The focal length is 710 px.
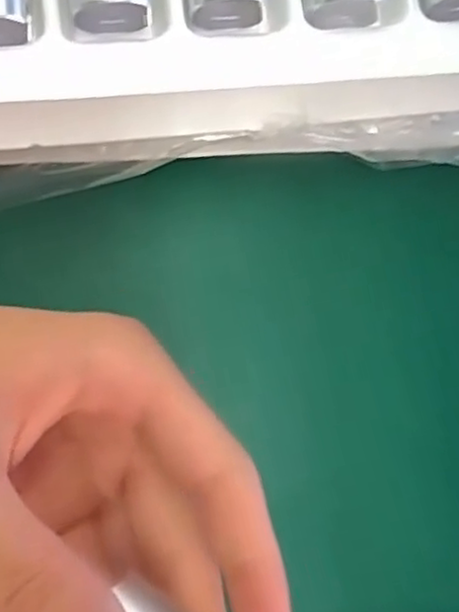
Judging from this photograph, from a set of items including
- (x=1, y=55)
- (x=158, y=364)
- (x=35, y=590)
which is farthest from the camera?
(x=1, y=55)

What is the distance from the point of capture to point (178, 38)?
242 millimetres

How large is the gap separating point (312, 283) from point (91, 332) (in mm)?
208

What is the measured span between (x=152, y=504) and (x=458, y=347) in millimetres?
224

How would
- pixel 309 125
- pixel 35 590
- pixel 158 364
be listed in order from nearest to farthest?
pixel 35 590 → pixel 158 364 → pixel 309 125

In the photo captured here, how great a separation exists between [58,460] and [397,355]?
221mm

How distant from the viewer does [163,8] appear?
24.4 cm

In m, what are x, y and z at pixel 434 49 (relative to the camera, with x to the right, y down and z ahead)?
(0.075, -0.094, 0.252)

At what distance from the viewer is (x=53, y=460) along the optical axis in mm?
210

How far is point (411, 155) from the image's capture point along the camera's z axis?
1.018 ft

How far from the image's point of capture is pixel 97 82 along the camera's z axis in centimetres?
23.6

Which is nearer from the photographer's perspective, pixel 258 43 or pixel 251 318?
pixel 258 43

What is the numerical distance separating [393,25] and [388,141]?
5.7 centimetres

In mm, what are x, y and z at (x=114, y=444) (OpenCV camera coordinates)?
(-33, 38, 205)

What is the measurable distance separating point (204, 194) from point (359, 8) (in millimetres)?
128

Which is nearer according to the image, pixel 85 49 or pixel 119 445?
pixel 119 445

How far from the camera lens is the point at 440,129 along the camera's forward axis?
295 mm

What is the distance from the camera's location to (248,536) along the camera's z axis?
188 millimetres

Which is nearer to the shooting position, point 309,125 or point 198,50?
point 198,50

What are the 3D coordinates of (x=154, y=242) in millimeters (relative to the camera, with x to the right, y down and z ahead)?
(-39, -35, 365)

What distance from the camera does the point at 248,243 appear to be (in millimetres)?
373

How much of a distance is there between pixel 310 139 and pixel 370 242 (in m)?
0.10

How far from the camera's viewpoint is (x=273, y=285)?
38.2cm
